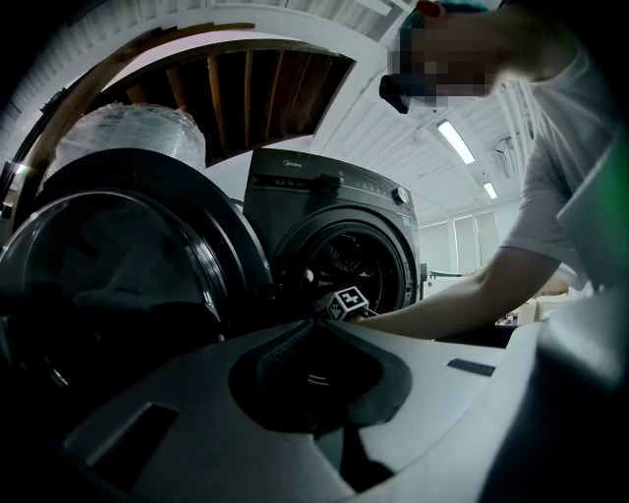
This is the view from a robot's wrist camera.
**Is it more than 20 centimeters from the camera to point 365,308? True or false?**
true

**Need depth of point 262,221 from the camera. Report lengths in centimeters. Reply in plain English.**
The camera is 31.3 centimeters from point 262,221.

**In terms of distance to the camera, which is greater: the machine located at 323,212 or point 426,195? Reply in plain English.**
Point 426,195 is more distant.

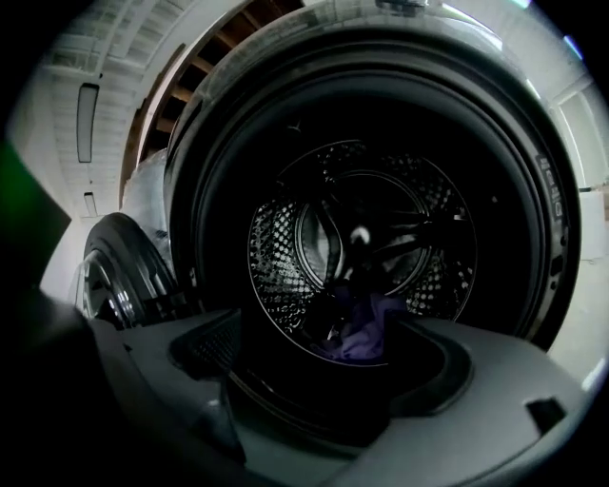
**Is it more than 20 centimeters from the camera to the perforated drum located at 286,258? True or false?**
true

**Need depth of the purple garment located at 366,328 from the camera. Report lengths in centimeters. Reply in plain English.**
The camera is 24.9 centimeters from the purple garment located at 366,328.

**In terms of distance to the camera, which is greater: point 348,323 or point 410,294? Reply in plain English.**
Point 410,294 is more distant.

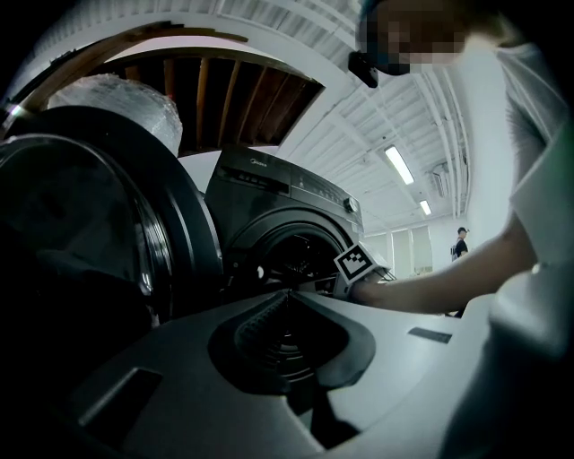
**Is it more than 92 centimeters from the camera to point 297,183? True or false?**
false

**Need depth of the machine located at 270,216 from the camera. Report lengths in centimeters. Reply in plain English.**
The camera is 32.8 centimeters from the machine located at 270,216.

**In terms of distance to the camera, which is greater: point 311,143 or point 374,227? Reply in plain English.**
Point 374,227 is more distant.

